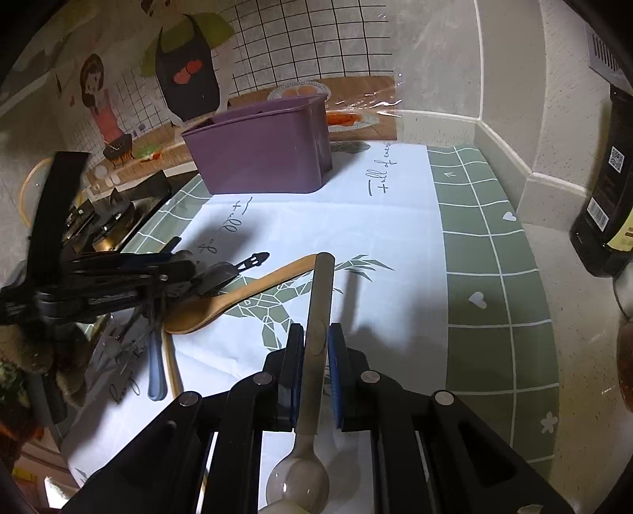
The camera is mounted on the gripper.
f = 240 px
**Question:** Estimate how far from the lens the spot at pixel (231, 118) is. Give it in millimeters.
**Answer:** About 295 mm.

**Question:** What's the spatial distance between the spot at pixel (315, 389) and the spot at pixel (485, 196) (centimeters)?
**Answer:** The distance is about 26.1 cm.

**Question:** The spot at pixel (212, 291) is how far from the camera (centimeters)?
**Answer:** 20.3 cm, roughly.

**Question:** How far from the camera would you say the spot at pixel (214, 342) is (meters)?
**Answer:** 0.169 m from the camera.

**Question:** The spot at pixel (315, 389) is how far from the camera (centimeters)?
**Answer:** Roughly 9.2 cm.

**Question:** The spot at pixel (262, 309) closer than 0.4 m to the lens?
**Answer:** Yes.

